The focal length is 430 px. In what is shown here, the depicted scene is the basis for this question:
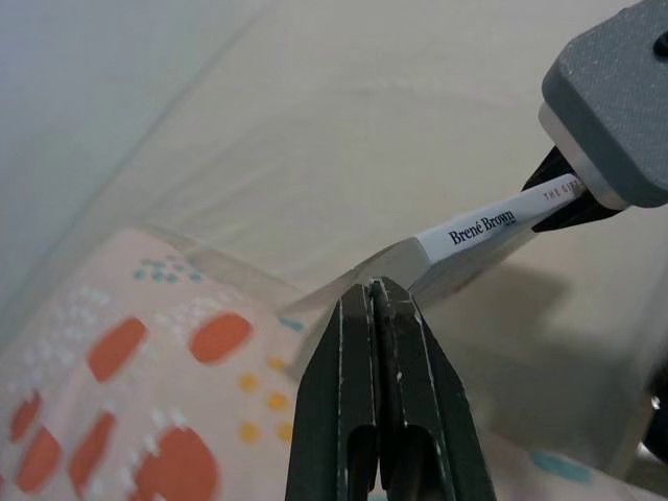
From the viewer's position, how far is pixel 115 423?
1.069ft

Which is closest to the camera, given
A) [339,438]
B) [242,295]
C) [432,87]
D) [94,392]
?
[339,438]

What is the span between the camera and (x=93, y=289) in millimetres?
472

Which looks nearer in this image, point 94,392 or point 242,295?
point 94,392

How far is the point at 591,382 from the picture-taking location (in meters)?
0.309

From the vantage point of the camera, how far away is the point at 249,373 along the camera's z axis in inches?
12.27

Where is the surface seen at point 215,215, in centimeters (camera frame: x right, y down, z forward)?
(-17.4, -4.6, 61.1)

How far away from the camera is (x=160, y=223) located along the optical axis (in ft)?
2.185

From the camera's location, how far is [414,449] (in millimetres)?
66

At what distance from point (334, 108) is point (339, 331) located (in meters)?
0.564

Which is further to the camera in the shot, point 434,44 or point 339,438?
point 434,44

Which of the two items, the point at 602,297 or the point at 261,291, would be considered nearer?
the point at 602,297

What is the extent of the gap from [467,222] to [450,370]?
81 mm

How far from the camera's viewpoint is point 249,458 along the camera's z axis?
0.264 m

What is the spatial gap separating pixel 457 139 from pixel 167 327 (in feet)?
1.141

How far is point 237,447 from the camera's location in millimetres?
271

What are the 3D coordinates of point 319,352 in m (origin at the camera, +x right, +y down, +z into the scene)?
(-0.004, 0.020, 0.082)

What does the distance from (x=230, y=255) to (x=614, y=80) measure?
0.480 m

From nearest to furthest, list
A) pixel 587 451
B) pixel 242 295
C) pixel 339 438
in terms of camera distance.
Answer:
pixel 339 438, pixel 587 451, pixel 242 295

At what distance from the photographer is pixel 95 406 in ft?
1.143

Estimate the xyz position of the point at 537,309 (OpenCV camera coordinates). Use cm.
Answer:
(15.9, 4.9, 34.3)

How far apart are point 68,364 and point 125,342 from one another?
72mm

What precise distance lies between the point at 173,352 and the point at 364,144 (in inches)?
12.88
